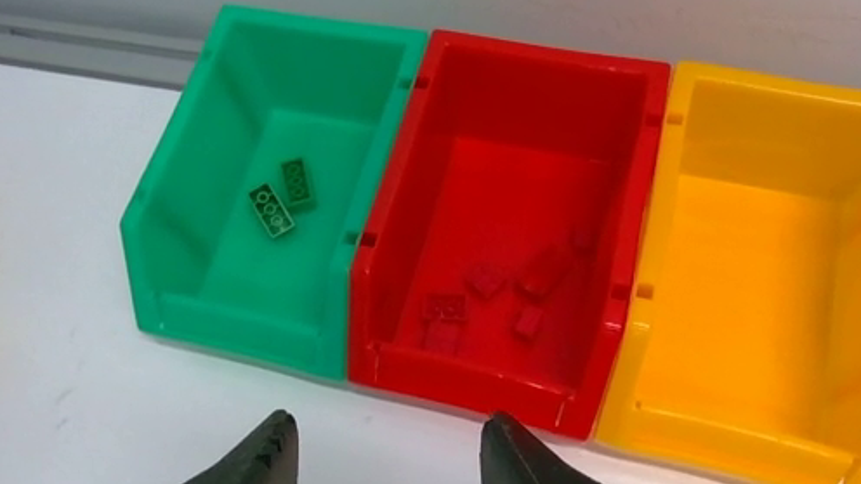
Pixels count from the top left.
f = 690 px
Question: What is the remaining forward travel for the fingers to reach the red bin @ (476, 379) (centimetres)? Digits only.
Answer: 11.2

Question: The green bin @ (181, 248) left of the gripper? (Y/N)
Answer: Y.

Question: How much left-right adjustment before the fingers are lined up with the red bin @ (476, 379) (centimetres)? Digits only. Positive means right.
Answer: 4.0

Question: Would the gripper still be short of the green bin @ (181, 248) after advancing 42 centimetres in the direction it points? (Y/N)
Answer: N.

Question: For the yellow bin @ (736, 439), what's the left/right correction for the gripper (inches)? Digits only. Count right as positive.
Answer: 5.9

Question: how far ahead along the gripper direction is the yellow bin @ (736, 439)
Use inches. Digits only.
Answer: 3.0

